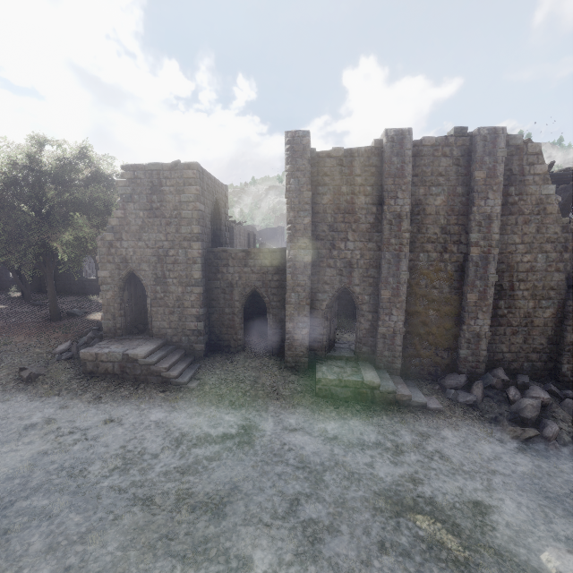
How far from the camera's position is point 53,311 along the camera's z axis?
780 inches

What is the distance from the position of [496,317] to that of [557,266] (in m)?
3.77

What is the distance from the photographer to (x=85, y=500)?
884 cm

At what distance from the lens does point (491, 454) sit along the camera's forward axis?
37.6ft

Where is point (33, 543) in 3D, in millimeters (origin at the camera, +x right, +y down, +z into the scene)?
(-6656, 6773, 7539)

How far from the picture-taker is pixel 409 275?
15.2m

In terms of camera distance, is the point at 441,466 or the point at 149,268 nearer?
the point at 441,466

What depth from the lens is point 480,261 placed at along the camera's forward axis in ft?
47.2

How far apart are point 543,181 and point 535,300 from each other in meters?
5.90

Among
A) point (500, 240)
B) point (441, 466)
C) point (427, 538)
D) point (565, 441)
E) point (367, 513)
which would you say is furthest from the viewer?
point (500, 240)

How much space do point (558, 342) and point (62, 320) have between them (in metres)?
30.2

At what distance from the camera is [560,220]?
46.4 feet

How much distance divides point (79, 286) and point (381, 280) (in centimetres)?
3177

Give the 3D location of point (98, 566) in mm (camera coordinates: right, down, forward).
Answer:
(-4705, 6985, 7152)

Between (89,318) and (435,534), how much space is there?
23212 mm

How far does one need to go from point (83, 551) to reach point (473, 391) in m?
16.1

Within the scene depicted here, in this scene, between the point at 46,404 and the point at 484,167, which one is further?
the point at 484,167

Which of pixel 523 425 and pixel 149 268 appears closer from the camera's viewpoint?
pixel 523 425

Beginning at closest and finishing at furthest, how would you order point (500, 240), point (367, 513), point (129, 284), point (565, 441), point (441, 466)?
point (367, 513)
point (441, 466)
point (565, 441)
point (500, 240)
point (129, 284)

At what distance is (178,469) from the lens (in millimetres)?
10125

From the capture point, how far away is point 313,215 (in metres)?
15.4

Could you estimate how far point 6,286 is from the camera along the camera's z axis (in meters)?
30.1

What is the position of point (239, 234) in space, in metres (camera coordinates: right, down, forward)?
(-5.54, -6.17, 33.75)
